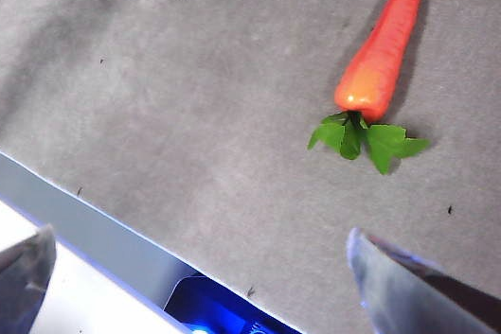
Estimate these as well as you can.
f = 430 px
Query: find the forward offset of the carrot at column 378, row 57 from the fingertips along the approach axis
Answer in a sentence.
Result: The approach-axis offset between the TCP and the carrot at column 378, row 57 is 9.1 inches.
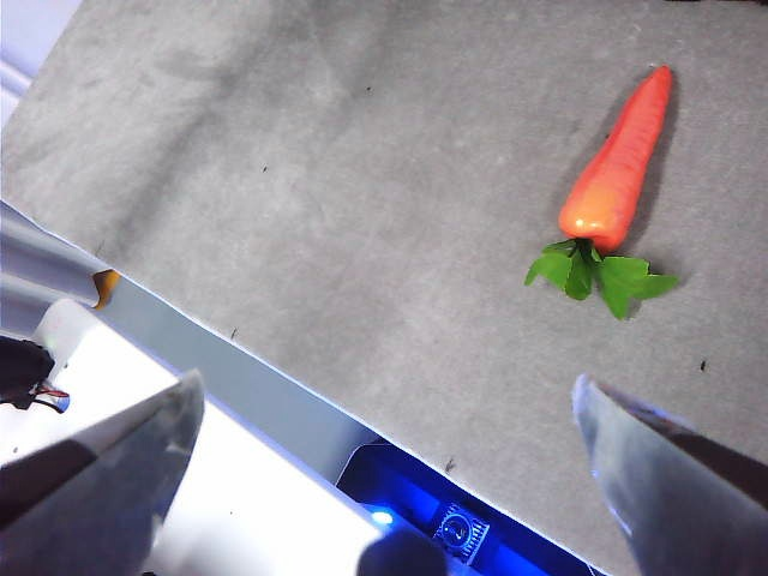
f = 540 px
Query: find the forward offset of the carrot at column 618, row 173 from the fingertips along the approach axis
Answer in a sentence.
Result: The approach-axis offset between the TCP and the carrot at column 618, row 173 is 9.1 inches.
